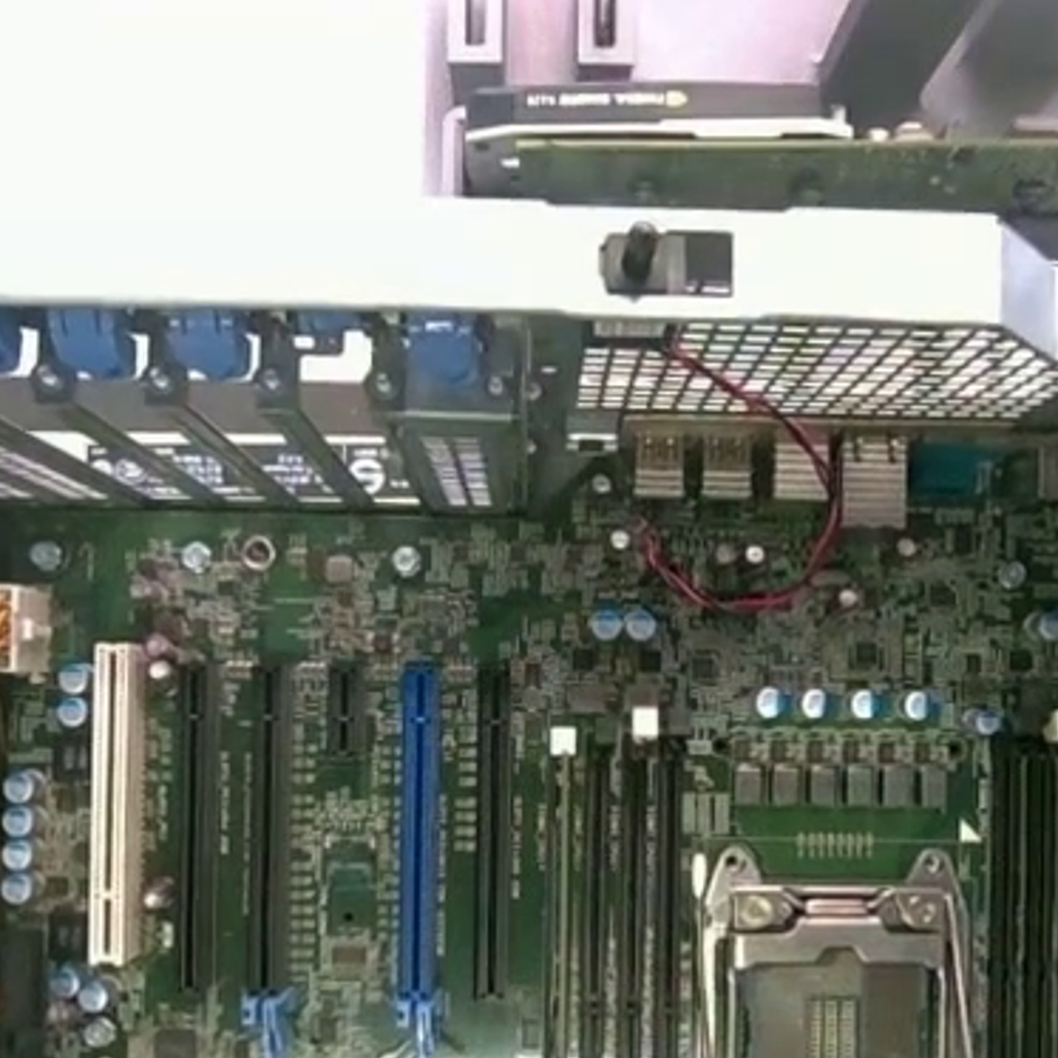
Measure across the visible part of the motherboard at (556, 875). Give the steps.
True size: about 28.0 cm
Edges: (10, 907), (1004, 850)
Size in the image = sqrt((1004 - 10)^2 + (907 - 850)^2) = 996 px
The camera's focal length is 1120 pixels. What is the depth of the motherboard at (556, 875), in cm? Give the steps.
Distance = focal length * true size / size in the image = 1120 * 28.0 / 996 = 31.5 cm
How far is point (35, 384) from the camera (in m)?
0.21
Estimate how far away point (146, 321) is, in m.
0.20
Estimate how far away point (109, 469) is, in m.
0.27
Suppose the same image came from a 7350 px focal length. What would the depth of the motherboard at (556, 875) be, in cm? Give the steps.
Distance = focal length * true size / size in the image = 7350 * 28.0 / 996 = 206.6 cm
